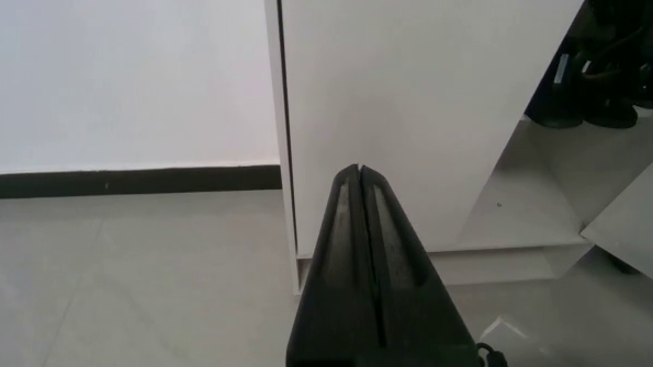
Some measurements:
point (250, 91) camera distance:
49.3cm
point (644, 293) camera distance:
54.8cm
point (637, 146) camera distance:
38.8cm
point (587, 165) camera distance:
46.0cm
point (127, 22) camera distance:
42.2cm
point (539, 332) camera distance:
50.6cm
